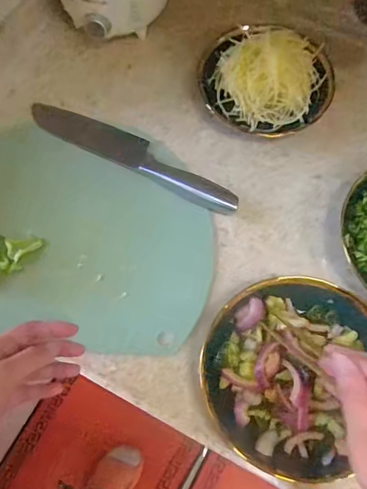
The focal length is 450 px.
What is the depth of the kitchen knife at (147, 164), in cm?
53.9
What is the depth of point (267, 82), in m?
0.54
